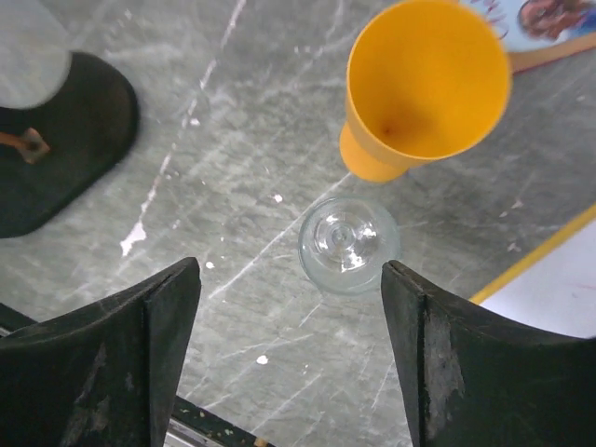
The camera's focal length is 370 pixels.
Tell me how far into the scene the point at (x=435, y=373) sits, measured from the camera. 9 centimetres.
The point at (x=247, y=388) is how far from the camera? 36 centimetres.
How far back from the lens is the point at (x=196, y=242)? 36 centimetres.
